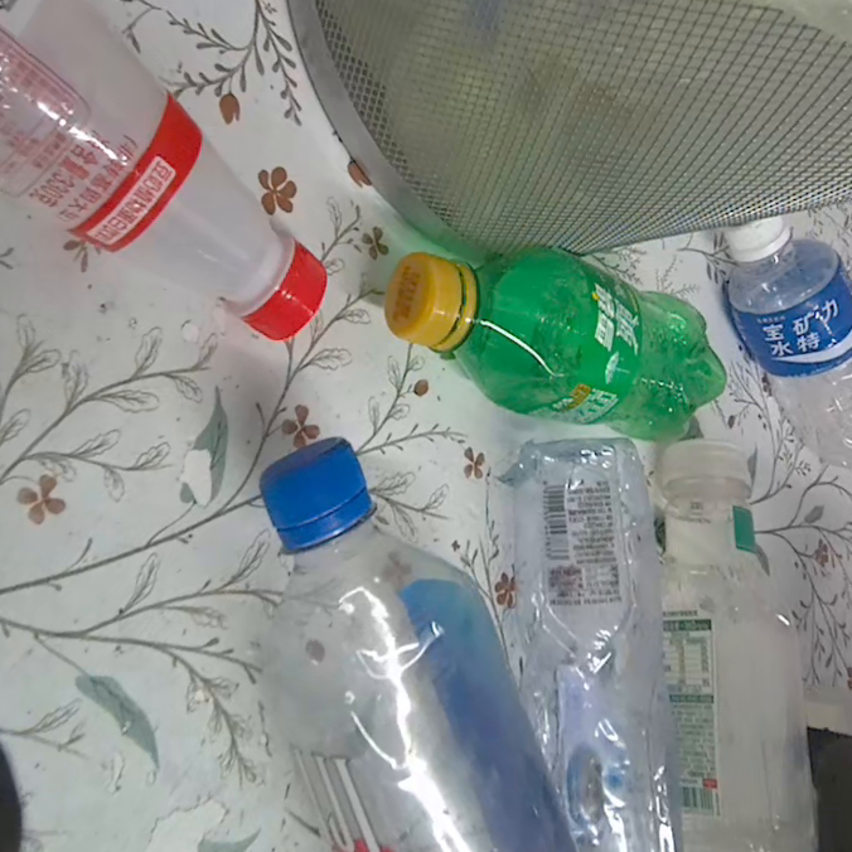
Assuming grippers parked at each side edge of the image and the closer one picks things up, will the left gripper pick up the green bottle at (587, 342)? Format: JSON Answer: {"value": "no"}
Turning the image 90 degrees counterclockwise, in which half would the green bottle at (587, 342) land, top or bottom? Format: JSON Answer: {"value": "top"}
